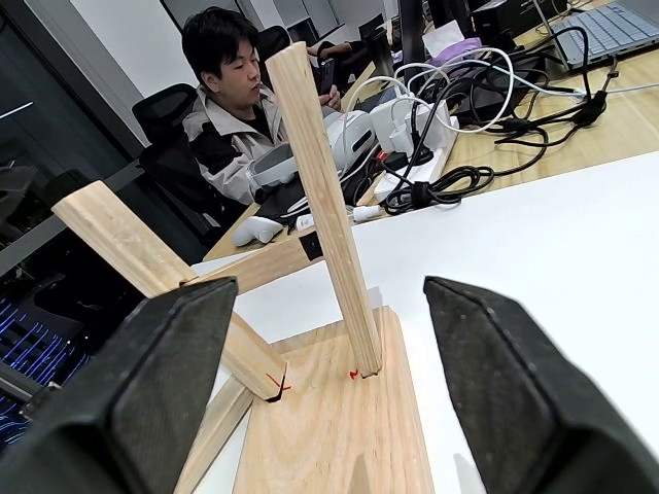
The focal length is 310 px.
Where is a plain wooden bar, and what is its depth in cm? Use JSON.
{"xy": [289, 69], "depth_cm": 15.4}
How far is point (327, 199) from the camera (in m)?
0.185
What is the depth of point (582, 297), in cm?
23.4
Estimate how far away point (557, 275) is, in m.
0.257
